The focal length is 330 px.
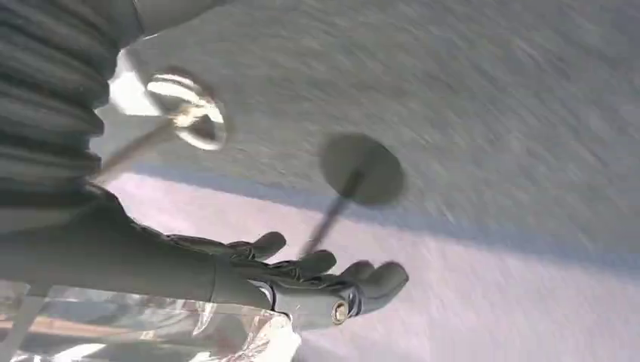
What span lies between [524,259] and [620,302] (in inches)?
10.54

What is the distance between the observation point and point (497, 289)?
110.5cm

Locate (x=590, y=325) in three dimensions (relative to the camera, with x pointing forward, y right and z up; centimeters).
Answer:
(102.0, 85.2, -44.9)

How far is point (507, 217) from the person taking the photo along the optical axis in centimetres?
92.0

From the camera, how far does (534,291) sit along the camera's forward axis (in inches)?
40.93

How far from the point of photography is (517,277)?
1.04 meters

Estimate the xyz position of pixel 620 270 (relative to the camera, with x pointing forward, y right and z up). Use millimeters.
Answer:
(869, 806, -234)

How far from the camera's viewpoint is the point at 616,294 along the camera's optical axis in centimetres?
91.5

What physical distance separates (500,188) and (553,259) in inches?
11.45

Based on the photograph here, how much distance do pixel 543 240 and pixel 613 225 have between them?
163mm

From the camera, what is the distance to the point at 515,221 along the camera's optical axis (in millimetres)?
919

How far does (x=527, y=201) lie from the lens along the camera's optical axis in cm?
86.4

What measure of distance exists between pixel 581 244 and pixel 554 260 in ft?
0.31

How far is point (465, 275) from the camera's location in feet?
3.71

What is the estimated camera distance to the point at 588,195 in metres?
0.78

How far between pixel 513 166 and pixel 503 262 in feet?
1.22

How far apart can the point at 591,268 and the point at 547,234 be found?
15.8cm

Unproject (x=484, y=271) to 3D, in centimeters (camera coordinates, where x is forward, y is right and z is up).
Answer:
(108.2, 54.8, -29.3)
